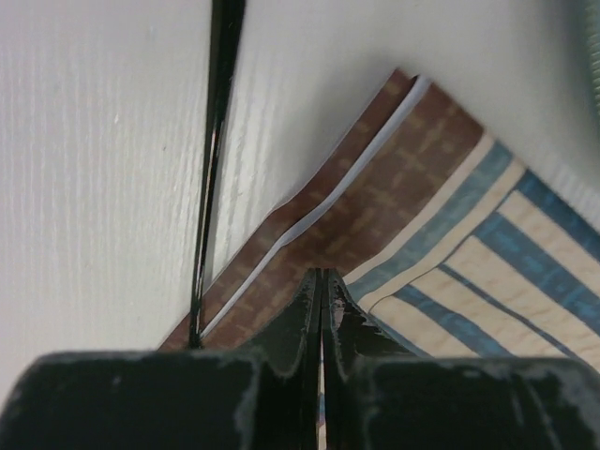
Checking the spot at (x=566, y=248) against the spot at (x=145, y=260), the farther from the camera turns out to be the spot at (x=145, y=260).
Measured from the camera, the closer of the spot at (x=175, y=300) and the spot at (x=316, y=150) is the spot at (x=316, y=150).
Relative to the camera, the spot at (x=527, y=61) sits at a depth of 13.3cm.
